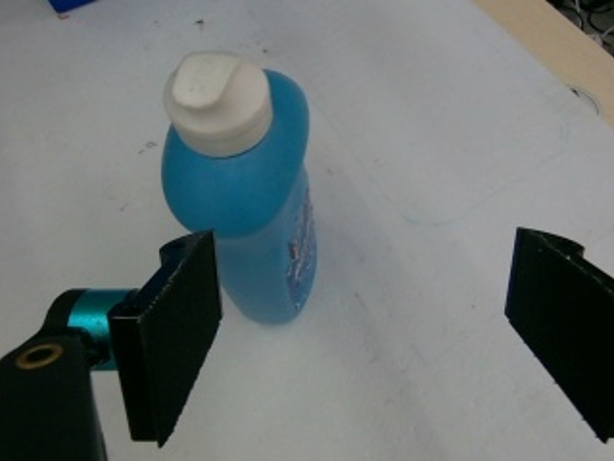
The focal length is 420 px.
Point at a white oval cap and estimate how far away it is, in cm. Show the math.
Position in the image: (217, 102)
Edge pixels: (165, 104), (269, 104)
Span in pixels = 269 - 165 = 104 px
Physical span ≈ 3.1 cm
Distance = focal length × physical span / span in pixels = 420 × 3.1 / 104 = 12.5 cm
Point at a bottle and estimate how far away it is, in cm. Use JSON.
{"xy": [235, 171], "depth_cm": 13.8}
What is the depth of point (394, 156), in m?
0.340
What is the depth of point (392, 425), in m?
0.261
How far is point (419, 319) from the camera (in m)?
0.287
